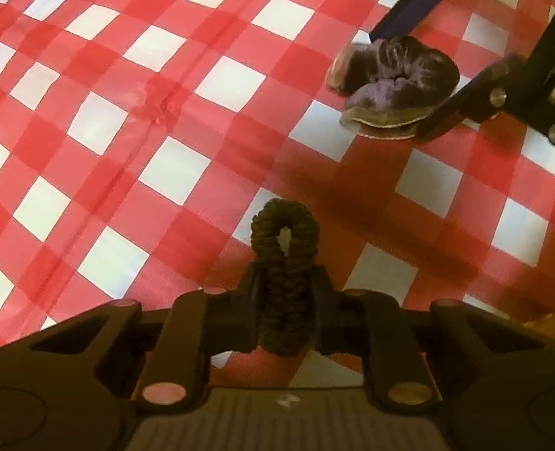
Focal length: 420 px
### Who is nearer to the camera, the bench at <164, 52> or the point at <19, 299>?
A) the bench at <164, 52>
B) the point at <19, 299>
B

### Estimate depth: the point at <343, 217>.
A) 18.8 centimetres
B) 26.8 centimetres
A

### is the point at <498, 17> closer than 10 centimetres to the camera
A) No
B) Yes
A

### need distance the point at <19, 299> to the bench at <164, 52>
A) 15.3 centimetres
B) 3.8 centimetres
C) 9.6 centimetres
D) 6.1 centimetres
A

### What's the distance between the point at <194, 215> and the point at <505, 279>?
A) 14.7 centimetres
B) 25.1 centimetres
A

